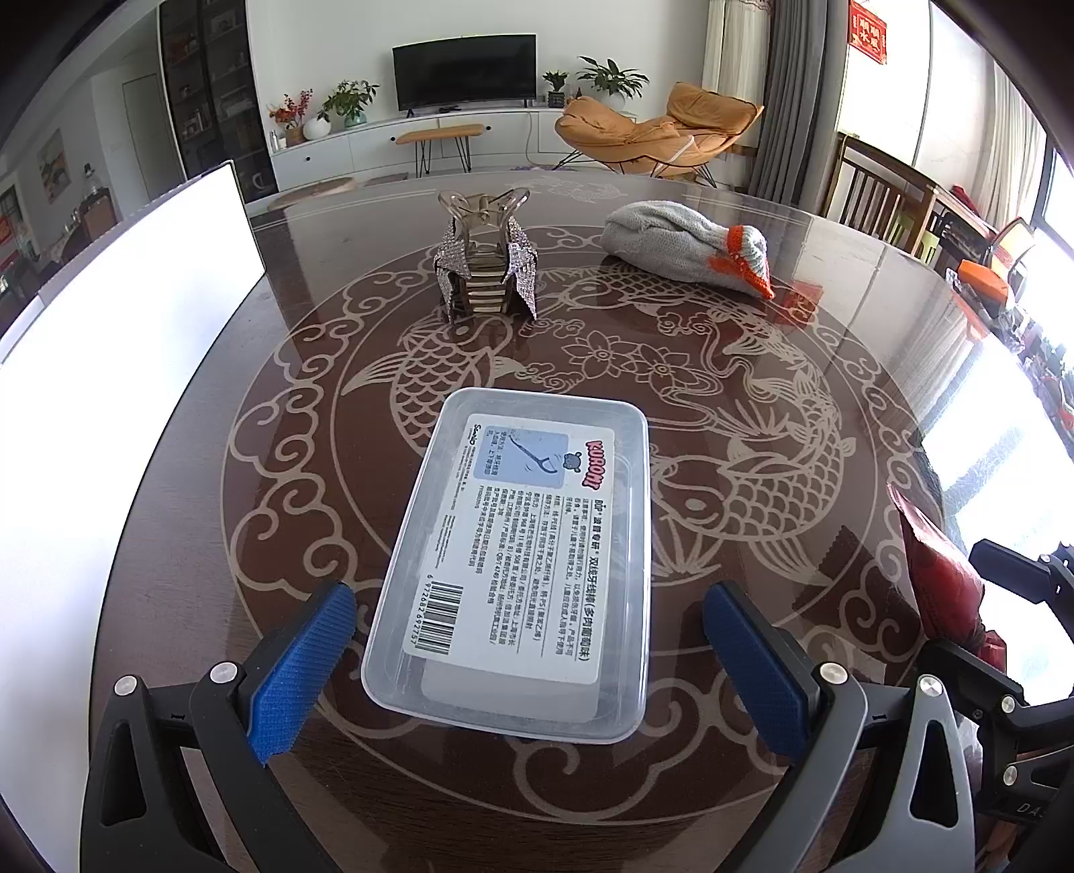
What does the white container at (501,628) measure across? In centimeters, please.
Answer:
About 5.6 cm across.
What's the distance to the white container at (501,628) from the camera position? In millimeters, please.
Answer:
Its depth is about 78 mm.
